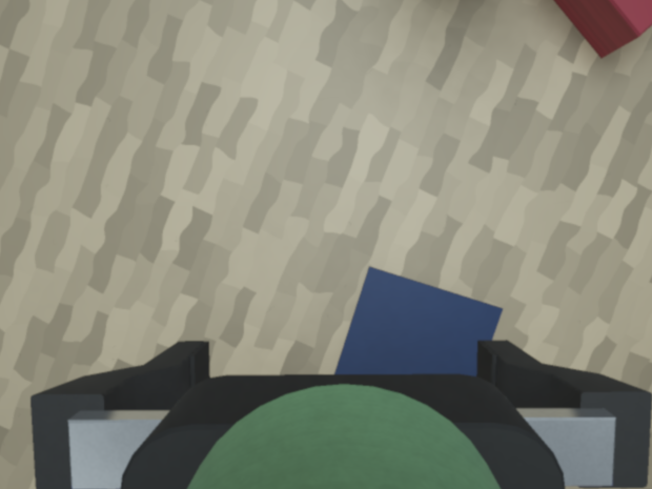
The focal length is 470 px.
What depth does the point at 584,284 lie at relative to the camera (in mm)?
273

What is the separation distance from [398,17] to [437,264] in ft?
0.47

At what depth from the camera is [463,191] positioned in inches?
10.67

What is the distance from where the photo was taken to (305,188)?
0.28 metres

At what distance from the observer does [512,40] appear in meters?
0.26

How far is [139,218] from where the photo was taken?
28.0 cm

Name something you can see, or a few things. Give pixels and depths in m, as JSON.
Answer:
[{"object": "tile", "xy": [414, 329], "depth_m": 0.276}]

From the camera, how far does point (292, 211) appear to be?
0.906 ft

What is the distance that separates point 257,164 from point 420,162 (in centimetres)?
9.5

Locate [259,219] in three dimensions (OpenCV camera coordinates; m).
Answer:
(-0.039, -0.015, 0.277)

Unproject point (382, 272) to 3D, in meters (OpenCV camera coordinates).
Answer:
(0.033, 0.017, 0.274)

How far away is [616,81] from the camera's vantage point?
0.26 meters

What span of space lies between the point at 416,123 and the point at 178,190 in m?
0.14

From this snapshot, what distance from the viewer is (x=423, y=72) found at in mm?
266

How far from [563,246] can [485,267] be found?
0.156 ft
